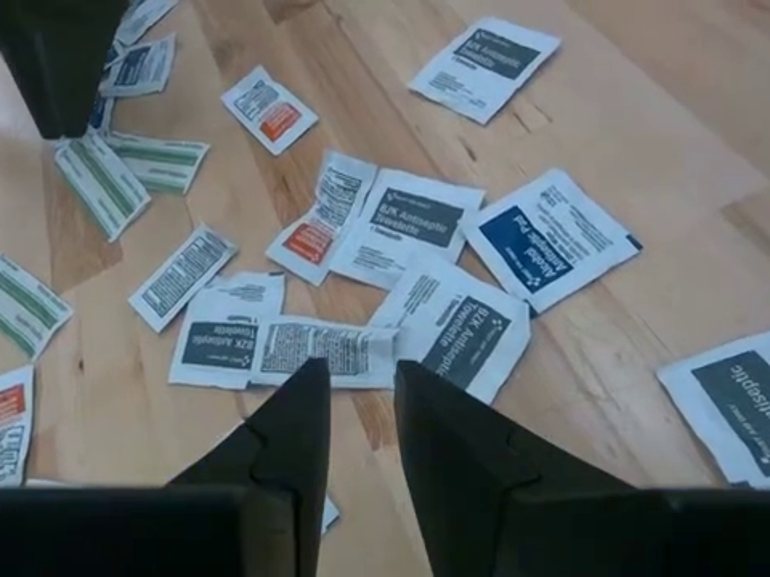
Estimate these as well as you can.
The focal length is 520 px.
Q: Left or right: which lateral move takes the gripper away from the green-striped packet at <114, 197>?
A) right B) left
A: A
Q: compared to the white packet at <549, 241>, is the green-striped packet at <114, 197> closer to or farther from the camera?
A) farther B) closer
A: A
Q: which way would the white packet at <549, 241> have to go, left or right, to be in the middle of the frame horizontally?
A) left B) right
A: A
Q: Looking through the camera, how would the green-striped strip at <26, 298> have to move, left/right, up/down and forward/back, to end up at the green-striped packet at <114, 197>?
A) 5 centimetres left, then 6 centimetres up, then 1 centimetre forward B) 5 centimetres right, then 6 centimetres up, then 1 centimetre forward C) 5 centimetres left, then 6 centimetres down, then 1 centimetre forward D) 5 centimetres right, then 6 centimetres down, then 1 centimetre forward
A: B
